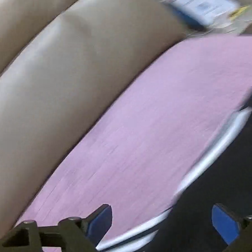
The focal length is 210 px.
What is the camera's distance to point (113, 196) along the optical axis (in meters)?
0.370

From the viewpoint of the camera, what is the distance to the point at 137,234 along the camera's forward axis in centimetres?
25.4

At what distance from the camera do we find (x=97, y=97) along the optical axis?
0.648 metres

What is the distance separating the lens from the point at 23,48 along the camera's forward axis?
1.960ft

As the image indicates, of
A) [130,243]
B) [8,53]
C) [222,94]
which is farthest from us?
[8,53]

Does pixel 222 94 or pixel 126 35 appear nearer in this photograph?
pixel 222 94

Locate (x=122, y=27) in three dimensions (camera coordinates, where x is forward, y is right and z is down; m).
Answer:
(0.625, -0.023, -0.323)

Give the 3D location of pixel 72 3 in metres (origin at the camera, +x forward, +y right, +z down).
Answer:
(0.603, -0.198, -0.421)

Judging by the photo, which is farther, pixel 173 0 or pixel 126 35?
pixel 173 0

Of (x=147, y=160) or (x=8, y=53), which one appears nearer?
(x=147, y=160)

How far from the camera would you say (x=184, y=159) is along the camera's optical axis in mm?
315

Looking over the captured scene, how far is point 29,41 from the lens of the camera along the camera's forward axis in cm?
59.9

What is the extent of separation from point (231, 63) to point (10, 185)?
0.738m

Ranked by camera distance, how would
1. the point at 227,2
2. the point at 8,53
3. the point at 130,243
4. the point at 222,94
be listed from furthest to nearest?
1. the point at 227,2
2. the point at 8,53
3. the point at 222,94
4. the point at 130,243

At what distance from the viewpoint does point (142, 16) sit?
631 mm

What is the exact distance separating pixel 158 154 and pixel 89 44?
17.22 inches

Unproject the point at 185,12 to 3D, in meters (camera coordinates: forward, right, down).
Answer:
(0.829, 0.247, -0.539)

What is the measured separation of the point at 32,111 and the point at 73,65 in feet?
0.611

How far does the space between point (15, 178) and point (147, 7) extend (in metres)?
0.716

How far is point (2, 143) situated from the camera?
0.587 metres

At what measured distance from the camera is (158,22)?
64.6 cm

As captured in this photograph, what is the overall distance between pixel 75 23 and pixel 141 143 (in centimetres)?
46.0

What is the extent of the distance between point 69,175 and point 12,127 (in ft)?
0.814
